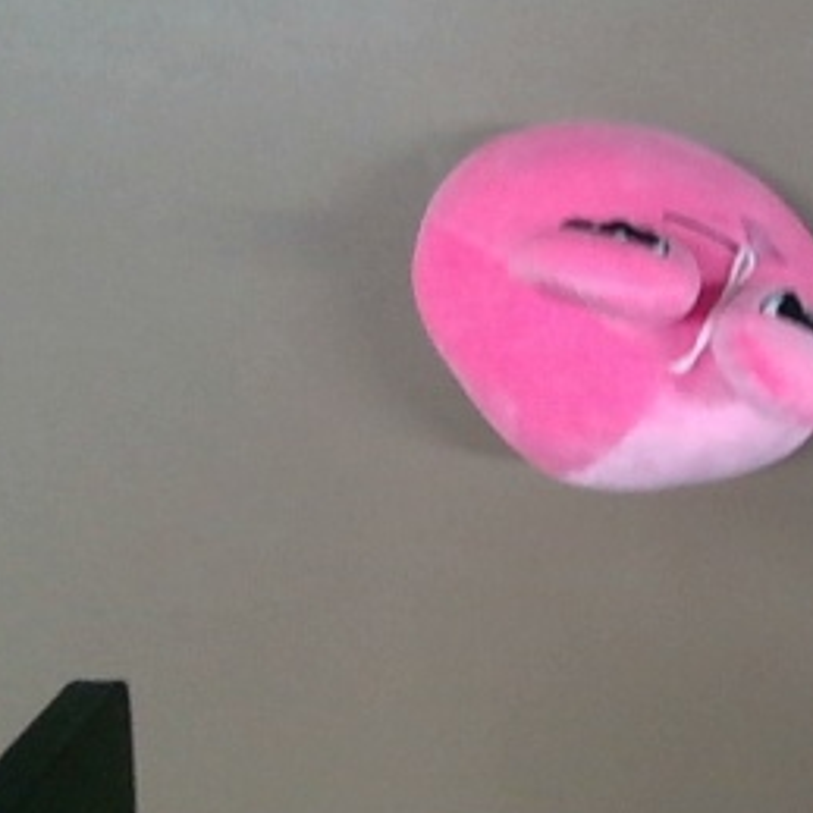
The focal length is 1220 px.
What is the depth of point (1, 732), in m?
0.62
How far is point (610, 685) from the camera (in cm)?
60.5
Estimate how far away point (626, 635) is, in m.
0.60
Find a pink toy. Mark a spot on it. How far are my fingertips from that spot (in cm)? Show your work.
Where the fingertips would meet: pixel (491, 768), depth ≈ 16.4 cm
Pink toy: pixel (629, 343), depth ≈ 43.6 cm
Ahead = object depth - fingertip depth = 43.6 - 16.4 = 27.2 cm
Right of the fingertips ≈ 3.2 cm
Down from the fingertips ≈ -5.0 cm
Distance = √(ahead² + right² + down²) = √(27.2² + 3.2² + (-5.0)²) = 27.8 cm
